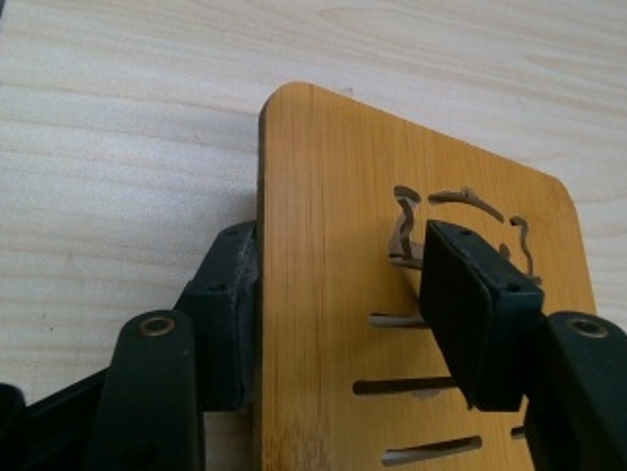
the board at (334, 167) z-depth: 10.1 cm
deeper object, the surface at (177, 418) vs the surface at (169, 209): the surface at (169, 209)
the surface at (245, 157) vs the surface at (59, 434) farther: the surface at (245, 157)
